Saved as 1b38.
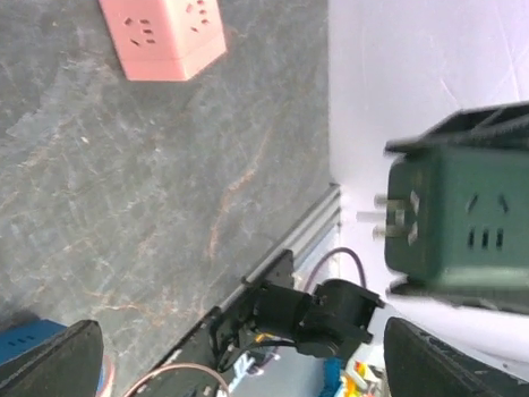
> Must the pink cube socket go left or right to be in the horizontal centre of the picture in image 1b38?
Right
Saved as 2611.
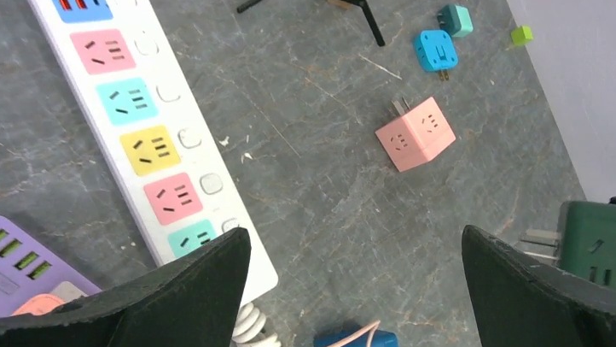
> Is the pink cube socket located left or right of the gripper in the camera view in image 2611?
Right
